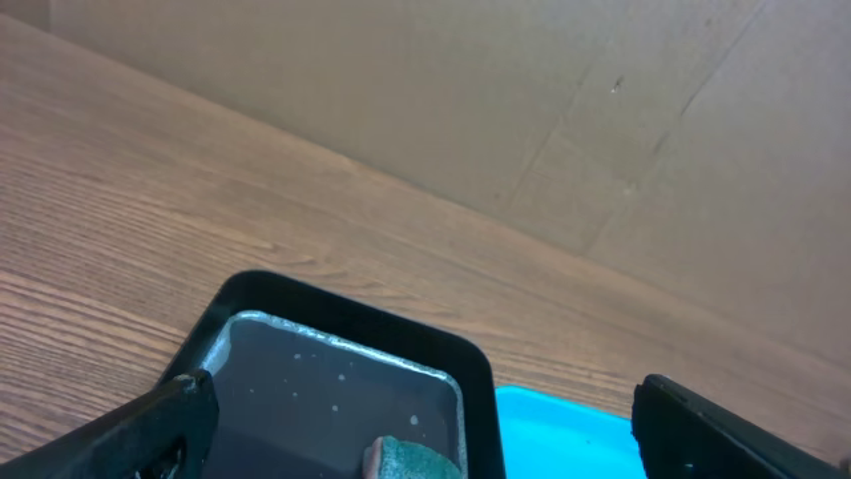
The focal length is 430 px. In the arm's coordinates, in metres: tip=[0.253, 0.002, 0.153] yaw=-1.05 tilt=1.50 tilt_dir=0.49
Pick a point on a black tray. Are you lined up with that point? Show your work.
Black tray: at (285, 438)
Where the gripper would land if it went straight down: below the picture
Gap right in the picture ≈ -0.014 m
Gap up in the picture ≈ 0.085 m
Picture right, in the arm's axes = (cos(yaw), sin(yaw)) = (cos(-1.05), sin(-1.05)) = (0.498, -0.867)
Picture up, in the arm's axes = (-sin(yaw), cos(yaw)) = (0.867, 0.498)
Move = gap right · picture right + gap up · picture up = -0.014 · (0.498, -0.867) + 0.085 · (0.867, 0.498) = (0.067, 0.054) m
Target = tip + move = (0.253, 0.002) + (0.067, 0.054) = (0.320, 0.056) m
Length of the move = √(0.067² + 0.054²) = 0.086 m
Lined up (within 0.02 m)? 0.086 ≥ 0.02, so no
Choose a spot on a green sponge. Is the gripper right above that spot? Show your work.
Green sponge: at (396, 459)
Where the gripper would land if it went straight down: below the picture
Gap right in the picture ≈ 0.043 m
Gap up in the picture ≈ 0.073 m
Picture right, in the arm's axes = (cos(yaw), sin(yaw)) = (cos(-1.05), sin(-1.05)) = (0.498, -0.867)
Picture up, in the arm's axes = (-sin(yaw), cos(yaw)) = (0.867, 0.498)
Move = gap right · picture right + gap up · picture up = 0.043 · (0.498, -0.867) + 0.073 · (0.867, 0.498) = (0.085, -0.001) m
Target = tip + move = (0.253, 0.002) + (0.085, -0.001) = (0.338, 0.001) m
Length of the move = √(0.085² + (-0.001)²) = 0.085 m
Lined up (within 0.02 m)? 0.085 ≥ 0.02, so no
